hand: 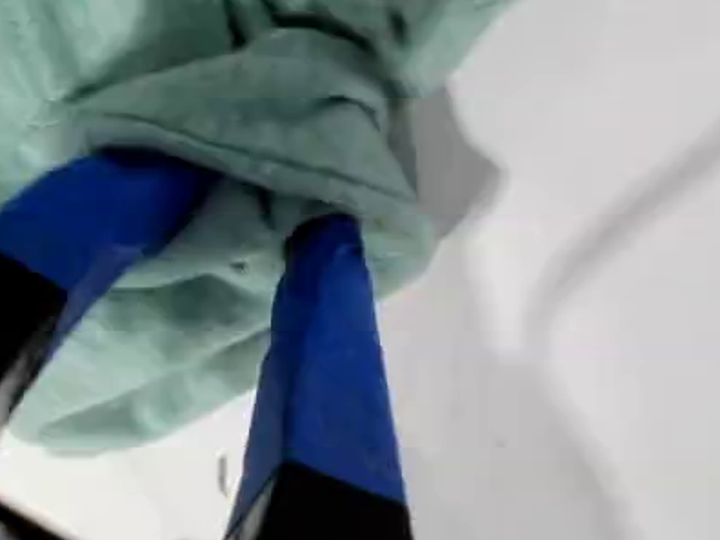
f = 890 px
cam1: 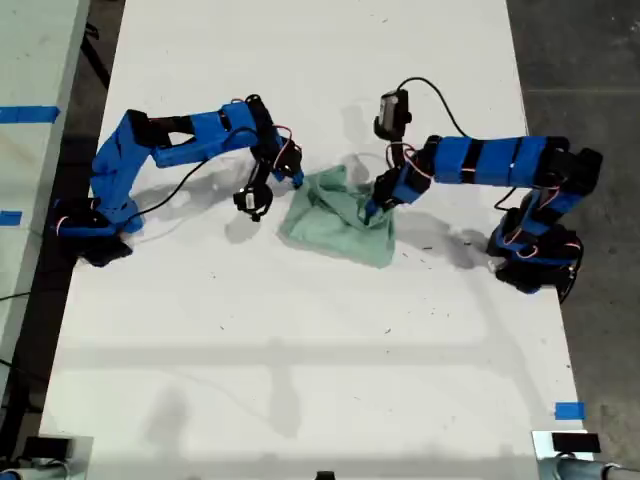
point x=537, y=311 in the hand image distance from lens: 174mm
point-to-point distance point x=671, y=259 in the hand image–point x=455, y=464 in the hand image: 67mm
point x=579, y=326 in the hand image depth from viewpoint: 173mm
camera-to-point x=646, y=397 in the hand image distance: 177mm
